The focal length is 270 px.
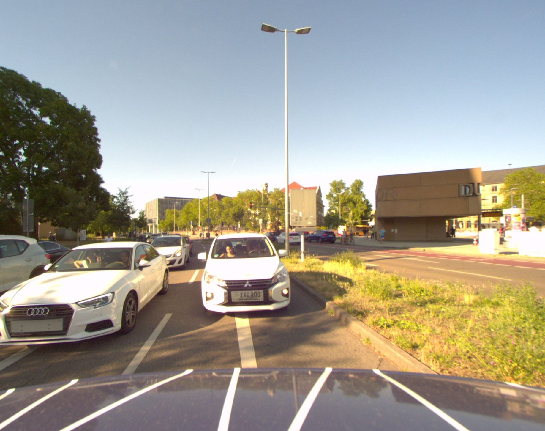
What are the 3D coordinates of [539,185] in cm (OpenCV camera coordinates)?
(7757, -811, 9200)

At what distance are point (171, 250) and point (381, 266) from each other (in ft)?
31.0

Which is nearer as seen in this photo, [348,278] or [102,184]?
[348,278]

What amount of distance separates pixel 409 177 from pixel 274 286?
31.3 meters

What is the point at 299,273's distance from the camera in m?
9.41

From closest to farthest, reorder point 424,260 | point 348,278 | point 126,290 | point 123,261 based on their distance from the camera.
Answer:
1. point 126,290
2. point 123,261
3. point 348,278
4. point 424,260

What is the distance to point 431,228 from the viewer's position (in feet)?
114

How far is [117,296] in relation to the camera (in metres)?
3.68

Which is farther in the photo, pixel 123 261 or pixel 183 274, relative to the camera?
pixel 183 274

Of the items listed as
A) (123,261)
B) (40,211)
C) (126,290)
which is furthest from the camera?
(40,211)

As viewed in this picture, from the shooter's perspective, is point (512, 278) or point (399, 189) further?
point (399, 189)

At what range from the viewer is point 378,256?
1763cm

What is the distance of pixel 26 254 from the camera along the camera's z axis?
596 centimetres

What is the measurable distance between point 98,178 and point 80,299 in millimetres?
31810

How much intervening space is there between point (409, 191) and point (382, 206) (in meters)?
2.96

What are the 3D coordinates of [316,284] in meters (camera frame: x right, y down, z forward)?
(1.17, 1.97, 7.76)

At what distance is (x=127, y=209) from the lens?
100 feet

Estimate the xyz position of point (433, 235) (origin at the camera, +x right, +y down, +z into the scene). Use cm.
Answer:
(1856, 254, 3458)

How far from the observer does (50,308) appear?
10.2 feet

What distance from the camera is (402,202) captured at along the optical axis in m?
32.0

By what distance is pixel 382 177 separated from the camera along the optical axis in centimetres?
3282

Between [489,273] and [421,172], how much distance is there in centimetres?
2318

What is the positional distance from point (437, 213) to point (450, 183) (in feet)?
10.8
